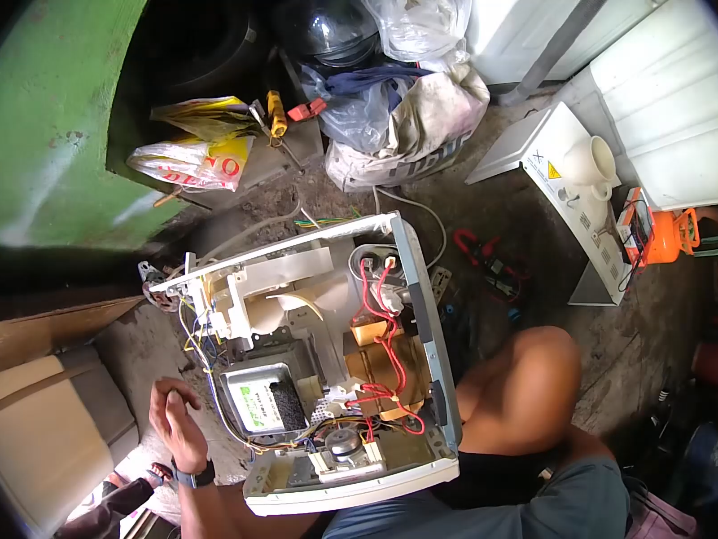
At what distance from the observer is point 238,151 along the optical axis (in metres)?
0.374

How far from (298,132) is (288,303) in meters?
0.352

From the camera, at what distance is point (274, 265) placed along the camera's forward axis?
23.3cm

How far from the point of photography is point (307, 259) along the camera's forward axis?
24.5cm

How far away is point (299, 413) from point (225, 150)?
1.203ft

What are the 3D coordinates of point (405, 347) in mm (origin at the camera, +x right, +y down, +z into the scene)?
(41, 69, 235)

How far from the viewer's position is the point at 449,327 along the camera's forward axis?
2.180ft

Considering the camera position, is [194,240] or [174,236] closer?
[174,236]

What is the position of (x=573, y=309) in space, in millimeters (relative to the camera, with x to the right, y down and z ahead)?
(707, 135, 701)

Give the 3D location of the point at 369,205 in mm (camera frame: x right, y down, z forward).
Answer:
(25, -157, 666)

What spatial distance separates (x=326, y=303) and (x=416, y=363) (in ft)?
0.371

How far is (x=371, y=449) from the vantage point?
231mm

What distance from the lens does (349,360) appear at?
0.232 meters

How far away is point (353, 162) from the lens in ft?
1.684

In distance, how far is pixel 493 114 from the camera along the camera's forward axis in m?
0.673

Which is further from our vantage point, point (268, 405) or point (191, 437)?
point (191, 437)

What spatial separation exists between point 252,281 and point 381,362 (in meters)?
0.132

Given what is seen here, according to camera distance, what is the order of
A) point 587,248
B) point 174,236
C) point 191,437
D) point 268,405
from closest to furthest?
1. point 268,405
2. point 191,437
3. point 587,248
4. point 174,236

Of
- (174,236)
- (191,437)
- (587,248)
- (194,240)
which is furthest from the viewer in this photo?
(194,240)

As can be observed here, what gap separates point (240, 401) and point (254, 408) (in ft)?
0.047

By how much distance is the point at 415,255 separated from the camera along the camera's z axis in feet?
0.726

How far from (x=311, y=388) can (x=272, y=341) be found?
100mm
